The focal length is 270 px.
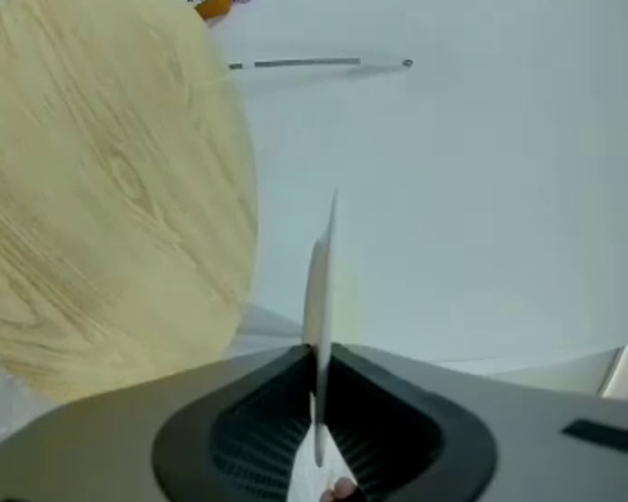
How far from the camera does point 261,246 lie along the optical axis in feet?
3.325

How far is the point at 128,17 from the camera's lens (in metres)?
0.203

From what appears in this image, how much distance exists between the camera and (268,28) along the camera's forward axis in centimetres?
74.2

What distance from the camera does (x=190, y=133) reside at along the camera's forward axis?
358 mm

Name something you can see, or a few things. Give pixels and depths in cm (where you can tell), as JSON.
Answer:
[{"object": "table", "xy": [93, 186], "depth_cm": 20.8}, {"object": "plate", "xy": [323, 286]}]

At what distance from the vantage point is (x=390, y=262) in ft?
3.122

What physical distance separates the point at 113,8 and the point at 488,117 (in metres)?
0.969

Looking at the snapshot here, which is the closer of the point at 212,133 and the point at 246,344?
the point at 212,133

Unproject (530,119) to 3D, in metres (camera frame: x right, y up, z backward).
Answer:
(0.722, 0.418, -0.698)

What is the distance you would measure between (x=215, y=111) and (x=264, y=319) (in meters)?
0.867

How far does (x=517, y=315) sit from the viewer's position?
3.082ft

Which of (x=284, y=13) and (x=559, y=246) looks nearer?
(x=284, y=13)

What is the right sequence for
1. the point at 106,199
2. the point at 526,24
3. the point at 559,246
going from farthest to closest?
the point at 559,246, the point at 526,24, the point at 106,199

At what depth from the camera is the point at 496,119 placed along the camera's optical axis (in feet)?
2.377

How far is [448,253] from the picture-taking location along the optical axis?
90.5 cm

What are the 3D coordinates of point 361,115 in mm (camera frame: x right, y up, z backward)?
(152, 431, -799)

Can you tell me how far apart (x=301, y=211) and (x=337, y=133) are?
0.294 metres

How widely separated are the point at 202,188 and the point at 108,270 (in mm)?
208
